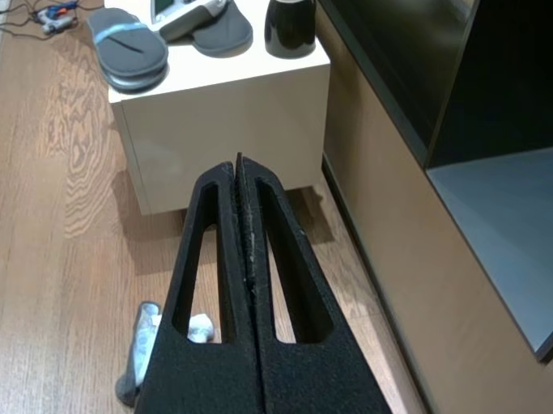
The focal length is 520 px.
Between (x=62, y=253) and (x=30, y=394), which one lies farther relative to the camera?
(x=62, y=253)

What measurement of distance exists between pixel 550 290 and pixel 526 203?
0.444 feet

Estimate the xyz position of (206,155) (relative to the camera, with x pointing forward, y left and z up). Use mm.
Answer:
(973, 135, 99)

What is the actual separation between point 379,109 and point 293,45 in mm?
178

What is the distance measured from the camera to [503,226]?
69.6 cm

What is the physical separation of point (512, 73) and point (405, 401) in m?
0.55

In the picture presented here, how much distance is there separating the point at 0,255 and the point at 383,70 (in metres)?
0.89

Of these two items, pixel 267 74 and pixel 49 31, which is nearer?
pixel 267 74

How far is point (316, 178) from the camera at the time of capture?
1104mm

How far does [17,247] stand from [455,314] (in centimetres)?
90.6

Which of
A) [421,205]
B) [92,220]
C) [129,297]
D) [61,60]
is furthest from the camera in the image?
[61,60]

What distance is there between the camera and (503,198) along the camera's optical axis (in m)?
0.73

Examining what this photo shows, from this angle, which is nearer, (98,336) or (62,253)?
(98,336)

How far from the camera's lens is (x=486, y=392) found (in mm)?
706

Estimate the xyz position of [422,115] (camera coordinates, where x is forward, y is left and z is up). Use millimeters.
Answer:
(777, -200, 132)

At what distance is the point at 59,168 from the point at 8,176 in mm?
135

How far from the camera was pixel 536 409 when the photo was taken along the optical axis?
0.60m

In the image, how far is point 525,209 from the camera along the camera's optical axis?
0.71m

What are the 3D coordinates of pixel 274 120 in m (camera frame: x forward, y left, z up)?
(0.954, 0.008, 0.158)

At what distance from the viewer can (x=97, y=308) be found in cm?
102.1

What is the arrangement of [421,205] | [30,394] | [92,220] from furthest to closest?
[92,220] > [30,394] > [421,205]

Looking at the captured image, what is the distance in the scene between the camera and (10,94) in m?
1.49

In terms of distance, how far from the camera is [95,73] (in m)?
1.56
